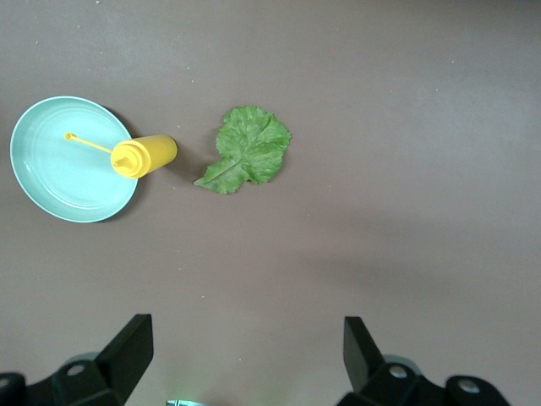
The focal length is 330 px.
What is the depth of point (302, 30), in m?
0.490
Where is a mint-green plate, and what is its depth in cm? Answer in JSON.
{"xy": [60, 169], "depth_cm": 53.1}
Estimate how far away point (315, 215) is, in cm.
56.3
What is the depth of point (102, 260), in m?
0.580
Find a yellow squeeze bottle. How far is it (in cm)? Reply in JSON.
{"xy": [146, 155], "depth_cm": 40.0}
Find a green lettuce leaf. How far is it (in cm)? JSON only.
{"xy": [248, 150], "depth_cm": 52.6}
